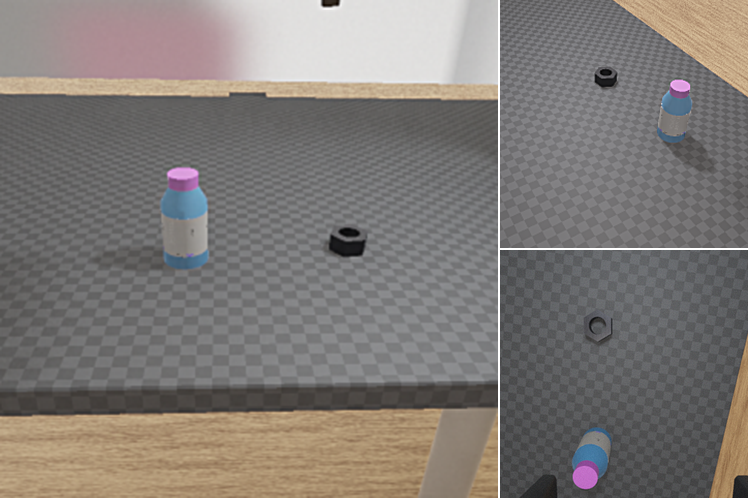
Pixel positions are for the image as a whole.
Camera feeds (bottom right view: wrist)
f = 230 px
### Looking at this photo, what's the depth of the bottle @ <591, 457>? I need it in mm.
The bottle @ <591, 457> sits about 291 millimetres away.

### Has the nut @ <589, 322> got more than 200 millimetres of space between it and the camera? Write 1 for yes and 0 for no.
1

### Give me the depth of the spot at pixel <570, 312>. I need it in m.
0.342 metres, roughly.

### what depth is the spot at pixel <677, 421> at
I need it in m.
Its depth is about 0.363 metres.

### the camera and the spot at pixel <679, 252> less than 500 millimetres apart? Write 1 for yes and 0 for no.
1

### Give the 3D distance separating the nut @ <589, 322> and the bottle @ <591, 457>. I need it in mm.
182 millimetres

